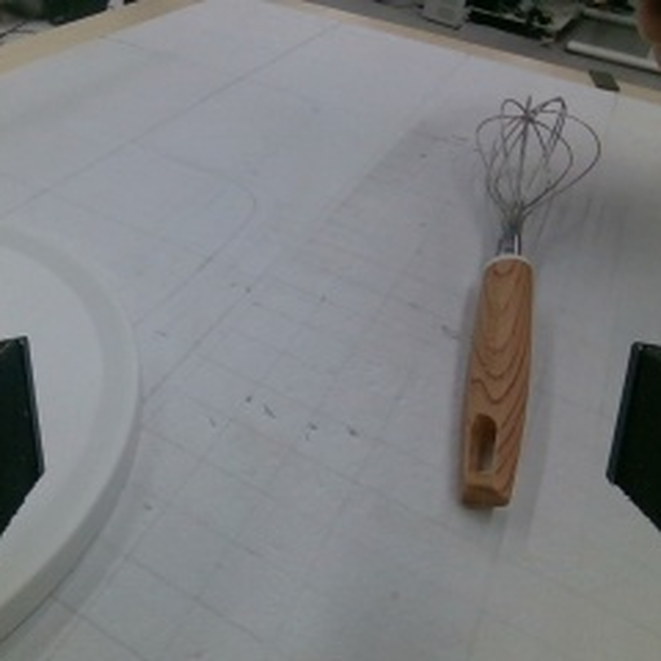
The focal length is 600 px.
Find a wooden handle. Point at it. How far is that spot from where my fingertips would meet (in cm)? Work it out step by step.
Where the fingertips would meet: pixel (315, 370), depth ≈ 11.4 cm
Wooden handle: pixel (497, 362), depth ≈ 21.9 cm
Ahead = object depth - fingertip depth = 21.9 - 11.4 = 10.5 cm
Right of the fingertips ≈ 7.5 cm
Down from the fingertips ≈ 0.4 cm
Total distance = √(ahead² + right² + down²) = √(10.5² + 7.5² + 0.4²) = 12.9 cm
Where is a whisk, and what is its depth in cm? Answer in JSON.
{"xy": [524, 141], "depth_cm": 41.3}
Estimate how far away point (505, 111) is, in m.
0.454
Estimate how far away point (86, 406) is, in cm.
19.7
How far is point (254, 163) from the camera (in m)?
0.352
